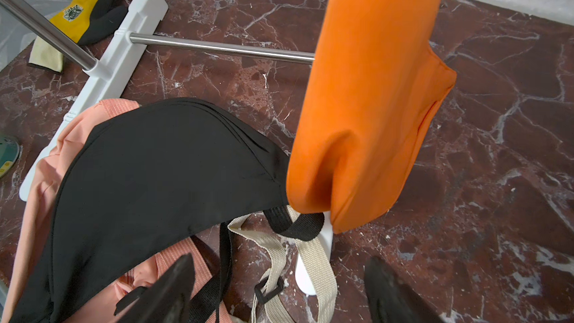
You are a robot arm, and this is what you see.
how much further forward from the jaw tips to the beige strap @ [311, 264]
82 mm from the fingertips.

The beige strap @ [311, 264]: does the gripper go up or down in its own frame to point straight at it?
You'd move down.

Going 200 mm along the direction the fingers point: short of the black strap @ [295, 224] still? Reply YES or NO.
NO

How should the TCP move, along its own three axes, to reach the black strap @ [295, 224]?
Go 16 mm to the right, 75 mm down and 91 mm forward.

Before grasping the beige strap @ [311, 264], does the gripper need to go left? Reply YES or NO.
NO

